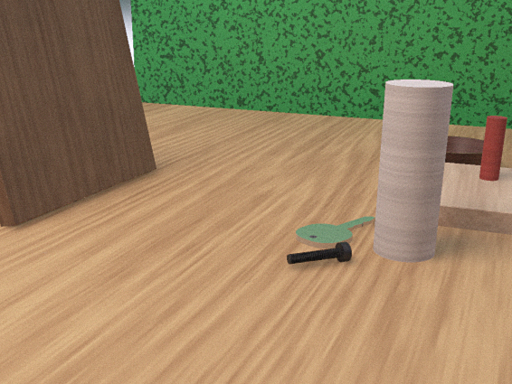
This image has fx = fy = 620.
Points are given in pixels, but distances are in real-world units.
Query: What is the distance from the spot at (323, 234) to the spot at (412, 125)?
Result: roughly 77 mm
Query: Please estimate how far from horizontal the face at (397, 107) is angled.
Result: roughly 90°
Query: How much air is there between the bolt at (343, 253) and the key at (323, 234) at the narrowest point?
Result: roughly 12 mm
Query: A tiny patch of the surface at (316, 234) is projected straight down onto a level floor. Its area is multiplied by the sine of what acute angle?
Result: roughly 88°
